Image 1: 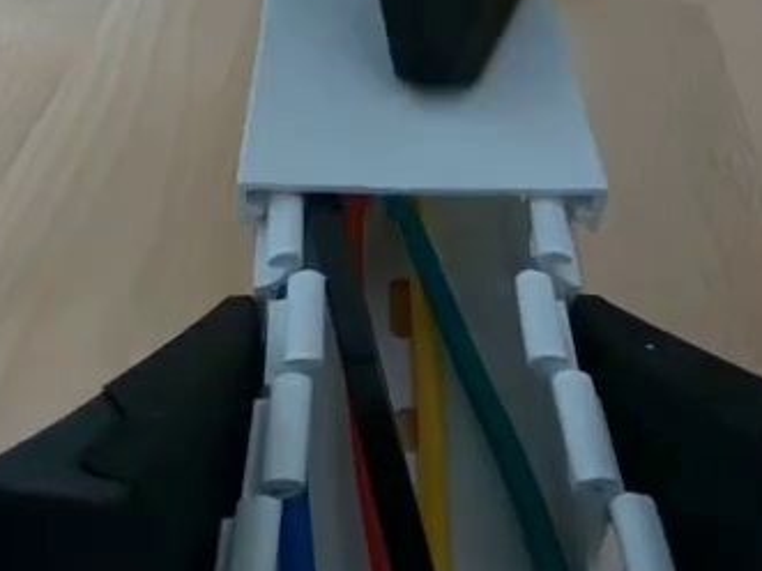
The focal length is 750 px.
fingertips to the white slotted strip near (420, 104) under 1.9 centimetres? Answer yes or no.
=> No
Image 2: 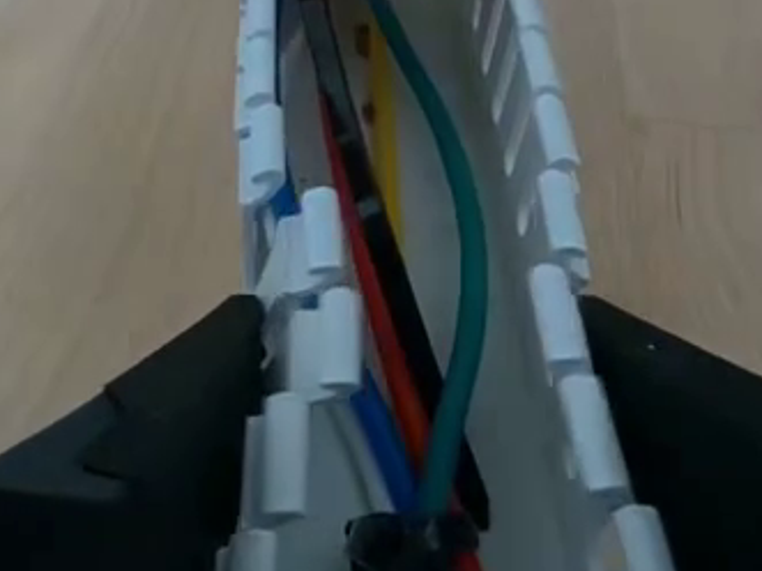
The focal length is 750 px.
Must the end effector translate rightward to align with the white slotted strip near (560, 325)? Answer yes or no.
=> Yes
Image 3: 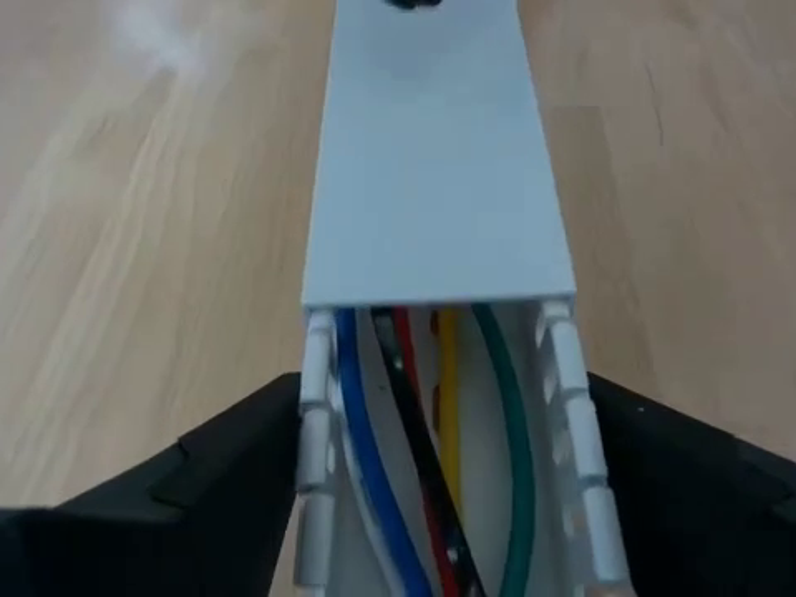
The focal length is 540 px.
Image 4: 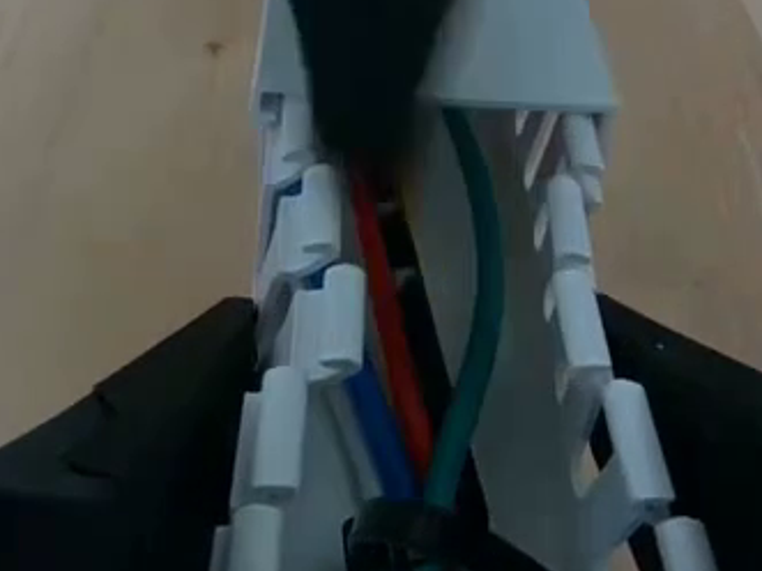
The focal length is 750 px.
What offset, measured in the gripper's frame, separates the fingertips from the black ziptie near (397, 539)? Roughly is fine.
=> 0 centimetres to the left, 1 centimetre down and 3 centimetres back
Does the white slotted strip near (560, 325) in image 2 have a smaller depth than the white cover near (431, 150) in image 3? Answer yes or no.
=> Yes
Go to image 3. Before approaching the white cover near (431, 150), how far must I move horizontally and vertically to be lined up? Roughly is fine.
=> 0 centimetres to the left and 5 centimetres up
